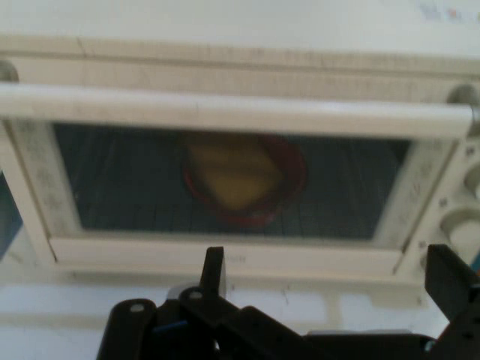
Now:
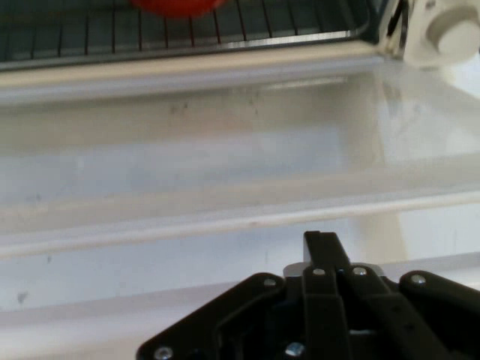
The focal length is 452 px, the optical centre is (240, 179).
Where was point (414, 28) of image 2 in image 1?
[408, 255]
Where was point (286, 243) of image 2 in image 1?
out of view
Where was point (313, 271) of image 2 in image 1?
on the gripper
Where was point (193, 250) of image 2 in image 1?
out of view
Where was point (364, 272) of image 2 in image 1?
on the gripper
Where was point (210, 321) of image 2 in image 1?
on the gripper
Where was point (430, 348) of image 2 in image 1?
on the gripper
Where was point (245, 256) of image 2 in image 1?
out of view
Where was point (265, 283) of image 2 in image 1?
on the gripper
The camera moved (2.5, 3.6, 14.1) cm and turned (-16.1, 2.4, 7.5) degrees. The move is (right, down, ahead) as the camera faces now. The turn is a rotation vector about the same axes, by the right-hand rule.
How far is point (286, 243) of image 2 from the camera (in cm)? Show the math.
In image 1: out of view, so can't triangulate
Estimated depth ≈ 37.4 cm
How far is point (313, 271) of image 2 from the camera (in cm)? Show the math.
In image 1: it moves with the camera, so can't triangulate
Estimated depth ≈ 13.7 cm
